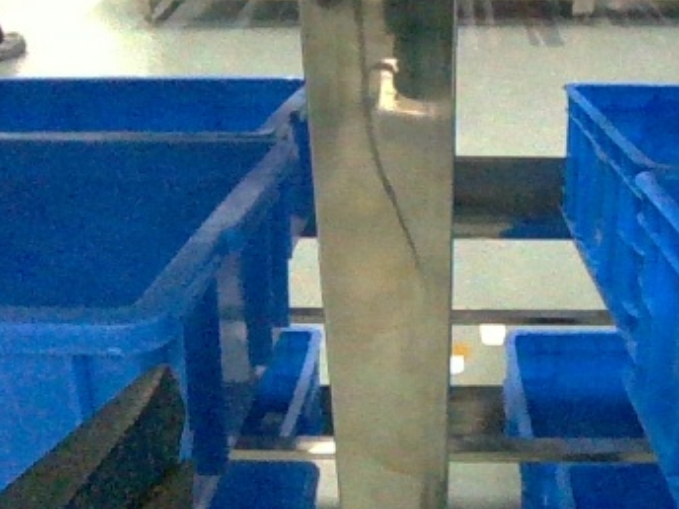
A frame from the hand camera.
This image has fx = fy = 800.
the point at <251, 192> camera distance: 55 cm
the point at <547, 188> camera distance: 101 cm
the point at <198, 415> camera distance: 46 cm
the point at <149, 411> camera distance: 10 cm
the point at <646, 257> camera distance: 54 cm
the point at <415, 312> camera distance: 23 cm
